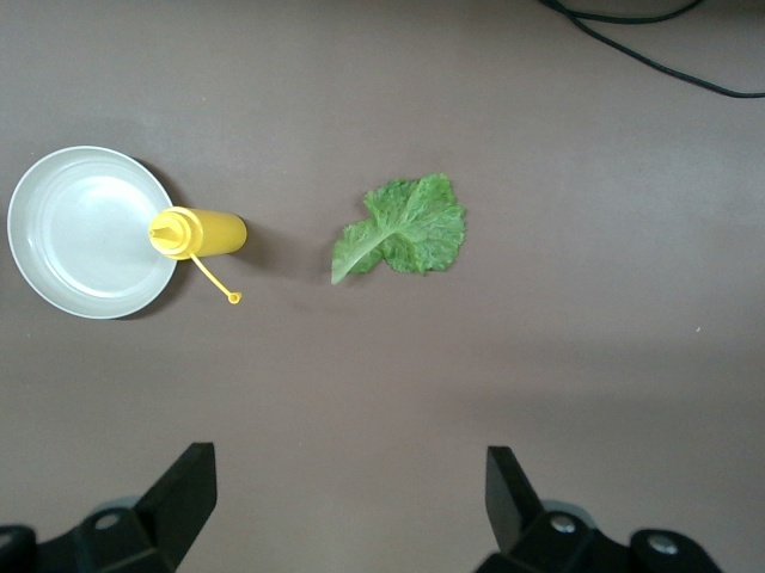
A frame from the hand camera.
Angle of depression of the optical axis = 82°
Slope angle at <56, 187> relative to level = 18°
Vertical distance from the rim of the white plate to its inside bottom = 1.9 cm
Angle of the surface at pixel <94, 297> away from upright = 68°
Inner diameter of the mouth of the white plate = 18.0 cm
